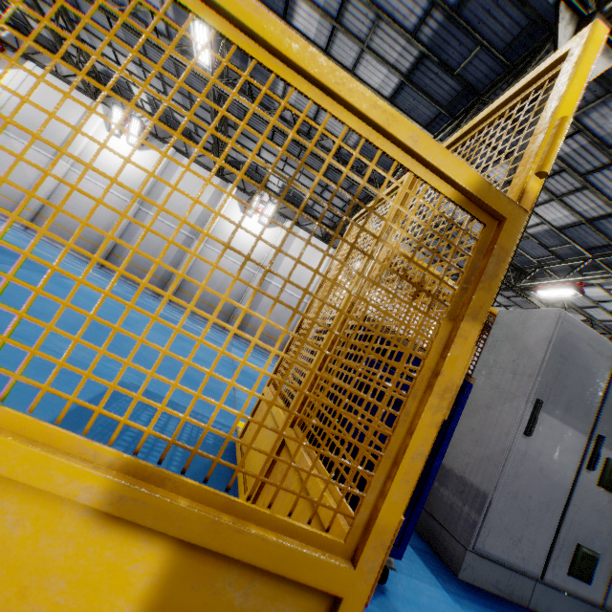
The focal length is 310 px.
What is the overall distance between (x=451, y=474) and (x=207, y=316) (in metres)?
2.85

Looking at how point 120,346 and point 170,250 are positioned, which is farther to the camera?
point 170,250

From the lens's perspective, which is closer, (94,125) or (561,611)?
(561,611)

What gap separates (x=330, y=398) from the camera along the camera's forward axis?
1.59 m

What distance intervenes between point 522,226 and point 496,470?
2.26m

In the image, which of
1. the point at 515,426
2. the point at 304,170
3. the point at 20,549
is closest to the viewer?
the point at 20,549

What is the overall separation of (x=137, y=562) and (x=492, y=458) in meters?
2.62

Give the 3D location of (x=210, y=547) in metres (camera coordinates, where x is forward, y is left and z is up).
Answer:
(0.60, 0.19, -0.47)

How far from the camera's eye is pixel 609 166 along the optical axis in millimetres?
8281

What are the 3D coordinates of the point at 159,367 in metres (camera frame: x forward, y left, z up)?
(3.55, 1.70, -0.72)

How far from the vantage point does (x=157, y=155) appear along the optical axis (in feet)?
57.9

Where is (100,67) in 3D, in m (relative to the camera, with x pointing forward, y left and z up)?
(15.82, 10.60, 12.33)

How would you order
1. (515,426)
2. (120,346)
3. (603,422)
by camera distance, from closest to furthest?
(515,426) < (603,422) < (120,346)

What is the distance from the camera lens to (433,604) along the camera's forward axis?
171cm

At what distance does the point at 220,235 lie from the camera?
18344 mm

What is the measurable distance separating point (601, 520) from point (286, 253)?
3.57 meters

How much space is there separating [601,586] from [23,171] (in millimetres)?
23792

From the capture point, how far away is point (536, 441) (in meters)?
2.37

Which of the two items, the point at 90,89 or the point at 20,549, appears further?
the point at 90,89

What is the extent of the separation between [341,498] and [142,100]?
2183 cm

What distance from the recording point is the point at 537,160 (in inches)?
35.4

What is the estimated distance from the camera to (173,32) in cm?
1130

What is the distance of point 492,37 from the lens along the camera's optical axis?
6938mm
